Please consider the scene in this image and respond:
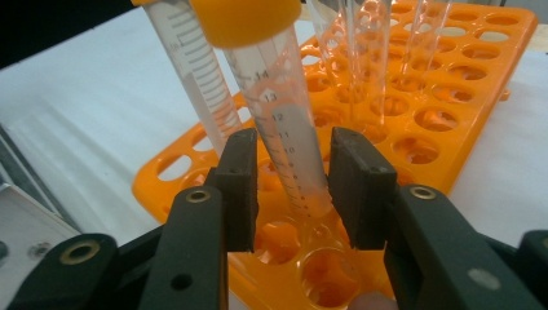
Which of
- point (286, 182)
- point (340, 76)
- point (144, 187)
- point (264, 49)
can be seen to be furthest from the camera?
point (340, 76)

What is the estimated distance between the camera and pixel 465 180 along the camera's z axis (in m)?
0.16

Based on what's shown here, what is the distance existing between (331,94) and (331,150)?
0.228 ft

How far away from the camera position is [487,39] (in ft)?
0.57

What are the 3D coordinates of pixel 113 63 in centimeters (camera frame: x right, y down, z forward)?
(-20.9, -11.8, 36.3)

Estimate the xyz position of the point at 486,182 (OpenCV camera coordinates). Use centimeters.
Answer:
(12.1, 1.6, 15.8)

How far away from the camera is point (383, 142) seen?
4.96 inches

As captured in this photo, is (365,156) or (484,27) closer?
(365,156)

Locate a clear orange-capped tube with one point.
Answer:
[274, 102]

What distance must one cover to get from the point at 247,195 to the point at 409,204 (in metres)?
0.04

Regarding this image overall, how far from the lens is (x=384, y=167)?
2.89 inches

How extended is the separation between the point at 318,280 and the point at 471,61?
0.15m

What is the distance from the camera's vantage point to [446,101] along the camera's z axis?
0.454ft

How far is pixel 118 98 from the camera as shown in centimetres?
29.7

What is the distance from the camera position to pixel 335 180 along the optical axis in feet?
0.30

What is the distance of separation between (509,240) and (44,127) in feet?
1.25

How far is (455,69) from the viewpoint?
0.15 meters

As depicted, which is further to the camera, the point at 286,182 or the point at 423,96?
the point at 423,96
